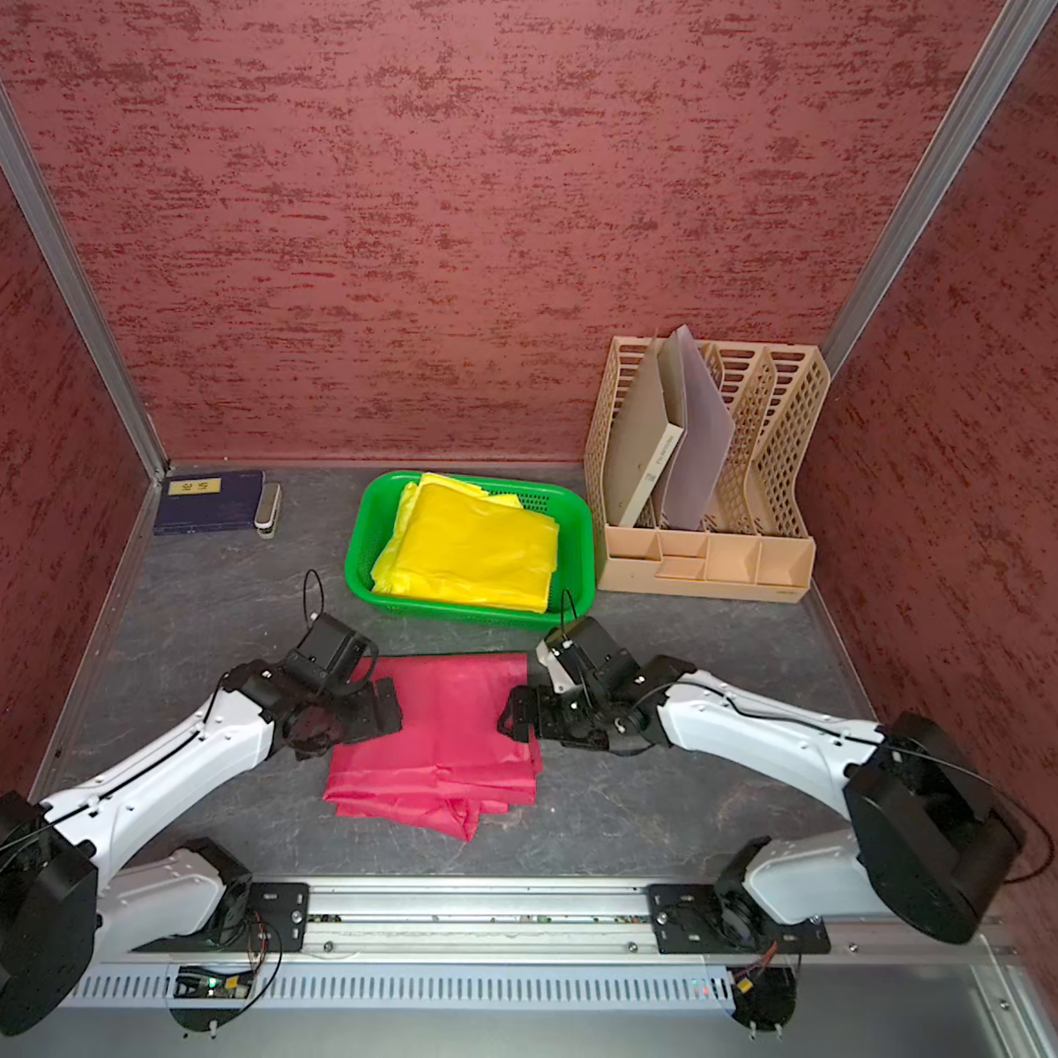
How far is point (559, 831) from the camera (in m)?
0.820
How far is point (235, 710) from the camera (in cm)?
56.3
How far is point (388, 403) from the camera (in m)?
1.159
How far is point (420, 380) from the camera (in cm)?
111.9
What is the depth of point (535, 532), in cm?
104.3
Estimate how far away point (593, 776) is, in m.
0.865
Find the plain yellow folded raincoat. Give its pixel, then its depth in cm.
(453, 540), 102.0 cm
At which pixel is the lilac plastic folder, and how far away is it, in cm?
(707, 434), 95.0 cm
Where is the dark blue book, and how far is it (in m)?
(211, 501), 1.169 m
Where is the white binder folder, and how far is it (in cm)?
(635, 468), 96.7 cm
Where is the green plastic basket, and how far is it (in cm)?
(555, 496), 106.5 cm
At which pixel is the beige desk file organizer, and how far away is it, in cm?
(757, 544), 101.0 cm
